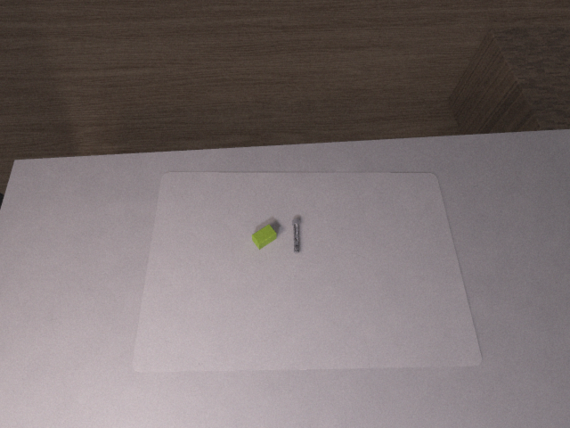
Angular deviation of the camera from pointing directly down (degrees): 27
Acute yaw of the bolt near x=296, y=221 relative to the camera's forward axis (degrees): 4
